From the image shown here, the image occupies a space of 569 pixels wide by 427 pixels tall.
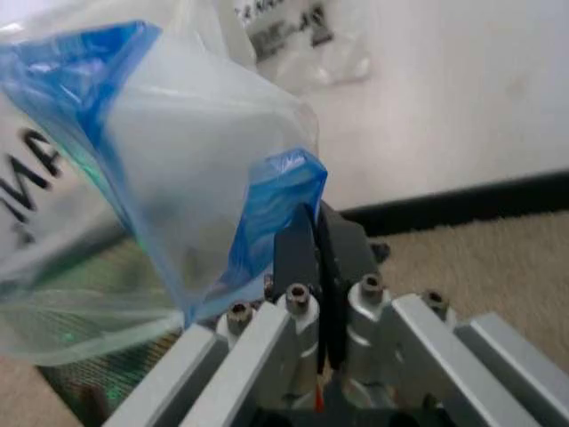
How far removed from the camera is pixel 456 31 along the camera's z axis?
15.43 inches

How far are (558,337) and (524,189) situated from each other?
0.199m

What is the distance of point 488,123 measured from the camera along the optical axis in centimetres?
41.9

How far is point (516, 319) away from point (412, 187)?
0.207 metres

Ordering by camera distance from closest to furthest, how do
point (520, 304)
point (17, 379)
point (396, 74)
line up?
point (520, 304) → point (396, 74) → point (17, 379)

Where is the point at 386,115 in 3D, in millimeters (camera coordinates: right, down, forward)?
(169, -121, 459)

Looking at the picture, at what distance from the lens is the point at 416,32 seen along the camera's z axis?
40.6cm

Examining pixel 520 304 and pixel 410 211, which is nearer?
pixel 520 304

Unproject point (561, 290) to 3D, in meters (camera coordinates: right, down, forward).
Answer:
(0.337, 0.067, 0.341)

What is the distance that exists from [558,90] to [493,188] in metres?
0.121

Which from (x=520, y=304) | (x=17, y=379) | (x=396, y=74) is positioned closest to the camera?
(x=520, y=304)

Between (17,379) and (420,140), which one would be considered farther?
(17,379)

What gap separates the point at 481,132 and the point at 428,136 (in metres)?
0.073

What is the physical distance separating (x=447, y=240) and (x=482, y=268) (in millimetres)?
68

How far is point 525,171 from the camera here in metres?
0.426

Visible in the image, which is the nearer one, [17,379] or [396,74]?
[396,74]

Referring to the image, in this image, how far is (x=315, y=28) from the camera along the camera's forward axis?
438mm

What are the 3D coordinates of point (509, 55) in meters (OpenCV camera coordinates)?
(0.310, -0.163, 0.383)

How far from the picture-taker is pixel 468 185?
0.458 metres

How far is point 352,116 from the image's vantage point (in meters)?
0.475

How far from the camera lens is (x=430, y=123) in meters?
0.443

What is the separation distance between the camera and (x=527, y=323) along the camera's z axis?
325 mm

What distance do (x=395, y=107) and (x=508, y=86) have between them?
148 mm
